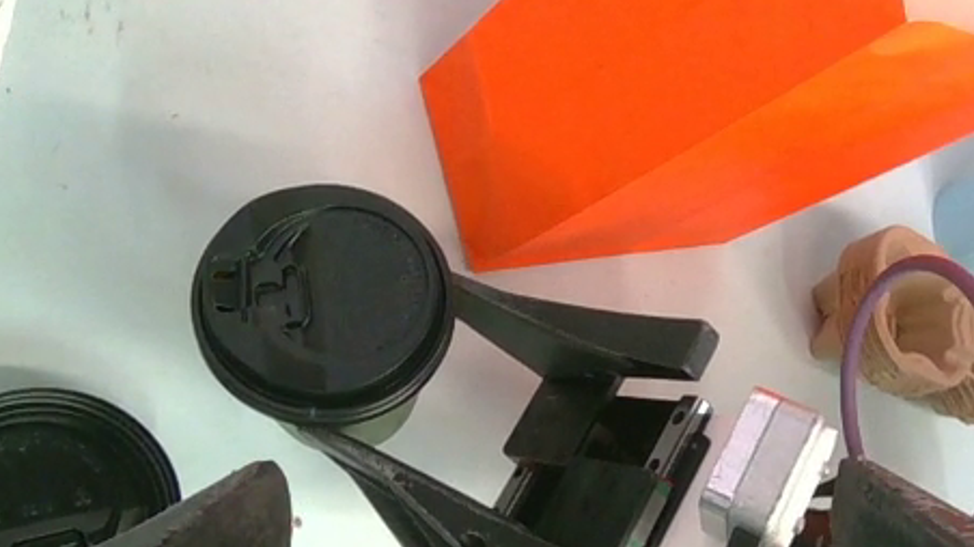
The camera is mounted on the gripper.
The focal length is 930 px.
tool tip to the orange paper bag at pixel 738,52 along axis (mm)	223
the orange paper bag L/R of the jaws	right
the black lid at pixel 35,474 distance (gripper tips) (mm)	275
